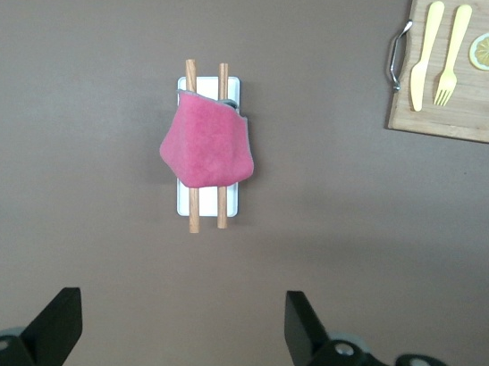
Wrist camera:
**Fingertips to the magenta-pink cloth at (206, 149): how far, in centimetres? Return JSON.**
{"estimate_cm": 33.7}

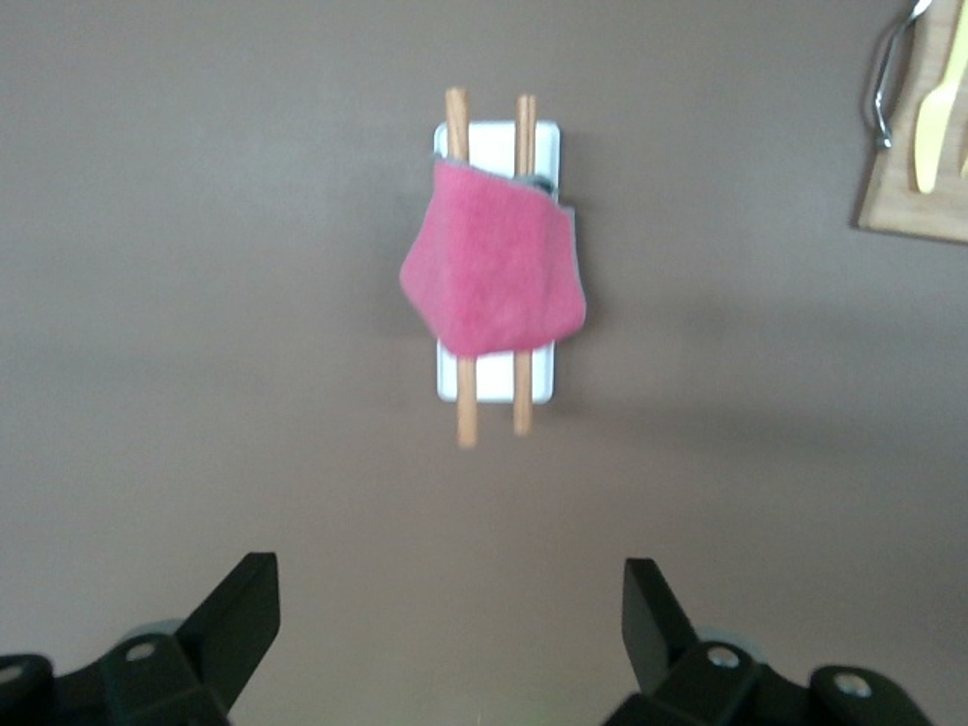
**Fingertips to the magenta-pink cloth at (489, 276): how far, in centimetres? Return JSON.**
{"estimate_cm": 27.0}

